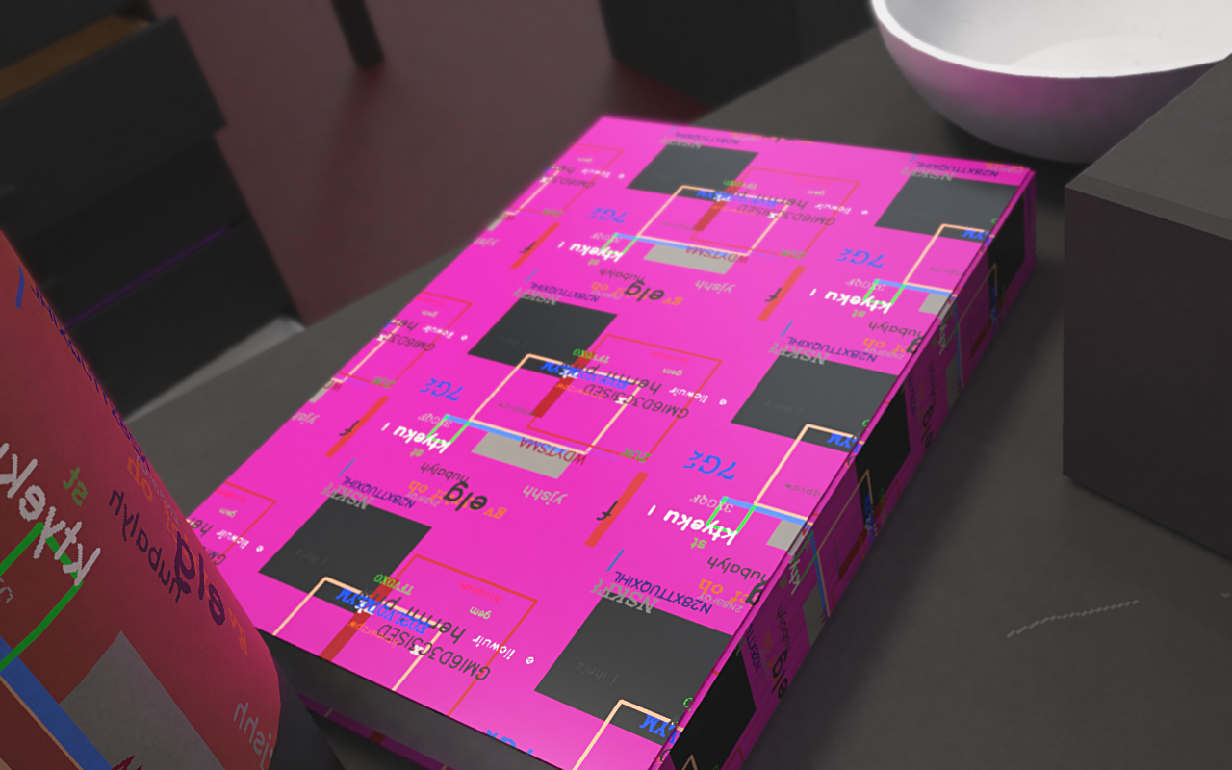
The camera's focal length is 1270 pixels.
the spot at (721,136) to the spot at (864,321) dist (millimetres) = 92
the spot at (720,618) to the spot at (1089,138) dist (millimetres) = 164
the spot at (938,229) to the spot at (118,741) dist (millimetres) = 199
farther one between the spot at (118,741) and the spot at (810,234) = spot at (810,234)
